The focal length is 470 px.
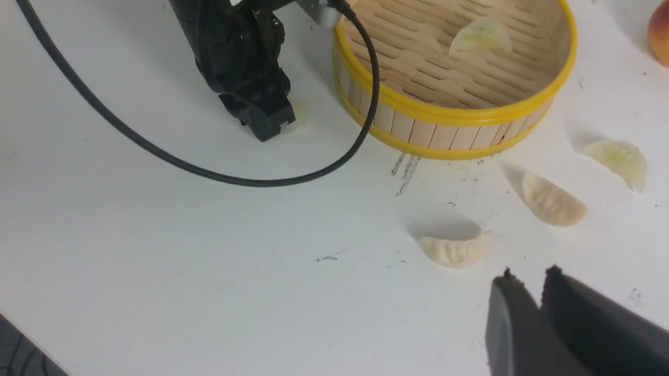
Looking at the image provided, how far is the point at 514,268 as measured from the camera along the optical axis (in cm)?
39.2

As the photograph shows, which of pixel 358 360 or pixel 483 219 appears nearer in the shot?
pixel 358 360

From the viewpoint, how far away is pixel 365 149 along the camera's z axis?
0.44m

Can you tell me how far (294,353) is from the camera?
1.177 ft

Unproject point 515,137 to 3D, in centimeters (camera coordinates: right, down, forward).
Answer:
(15.6, -5.4, 43.3)

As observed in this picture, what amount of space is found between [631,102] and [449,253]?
0.861ft

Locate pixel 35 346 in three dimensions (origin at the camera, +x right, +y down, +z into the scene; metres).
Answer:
(-0.235, 0.114, 0.361)

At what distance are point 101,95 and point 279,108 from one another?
0.20m

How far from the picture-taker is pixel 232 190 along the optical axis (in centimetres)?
42.0

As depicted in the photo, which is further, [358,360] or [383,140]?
[383,140]

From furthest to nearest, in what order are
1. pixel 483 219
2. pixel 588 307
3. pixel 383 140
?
pixel 383 140 > pixel 483 219 > pixel 588 307

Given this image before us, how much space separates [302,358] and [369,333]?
0.177 ft

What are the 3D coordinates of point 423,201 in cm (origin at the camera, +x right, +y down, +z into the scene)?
(7.0, 0.4, 41.9)

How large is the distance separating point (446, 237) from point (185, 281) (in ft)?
0.71

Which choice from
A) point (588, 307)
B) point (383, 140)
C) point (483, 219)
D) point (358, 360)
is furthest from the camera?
point (383, 140)

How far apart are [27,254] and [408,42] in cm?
38.7

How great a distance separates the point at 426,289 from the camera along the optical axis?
38.3cm

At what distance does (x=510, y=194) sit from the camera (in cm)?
42.5

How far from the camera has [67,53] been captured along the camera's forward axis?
49.0 centimetres

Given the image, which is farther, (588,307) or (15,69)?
(15,69)

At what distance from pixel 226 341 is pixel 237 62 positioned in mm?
209

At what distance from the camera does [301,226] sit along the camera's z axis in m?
0.41

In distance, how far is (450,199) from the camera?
1.382 feet
